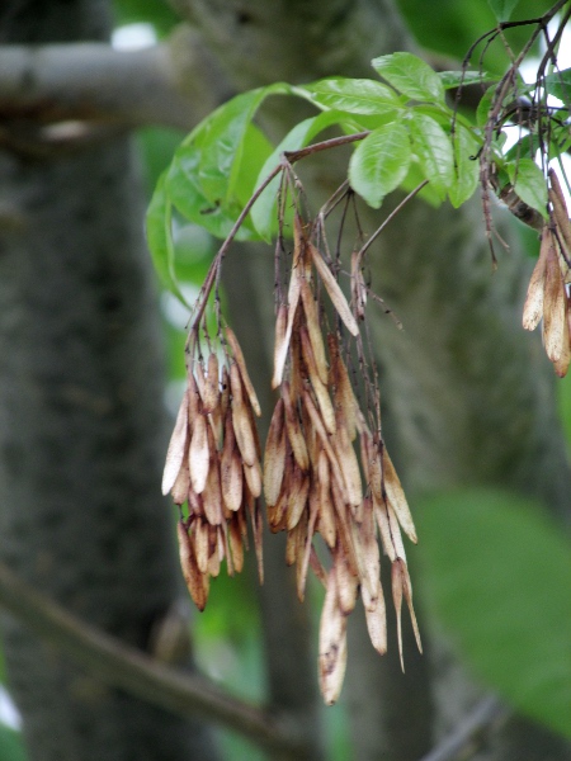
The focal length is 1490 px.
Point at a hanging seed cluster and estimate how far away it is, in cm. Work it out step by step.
Position in the image: (296, 467)
Edges: (296, 216), (334, 699)
Span in the image = sqrt((334 - 296)**2 + (699 - 216)**2) = 484 px
Real span ~ 14.0 cm
Depth = focal length * real span / span in the image = 1490 * 14.0 / 484 = 43.1 cm
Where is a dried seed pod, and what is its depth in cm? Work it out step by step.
Position in the image: (331, 643)
Edges: (331, 704), (333, 568)
Span in the image = sqrt((333 - 331)**2 + (704 - 568)**2) = 136 px
Real span ~ 3.7 cm
Depth = focal length * real span / span in the image = 1490 * 3.7 / 136 = 40.5 cm
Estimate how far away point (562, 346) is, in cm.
42.3
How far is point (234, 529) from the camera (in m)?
0.442
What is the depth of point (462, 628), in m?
0.459
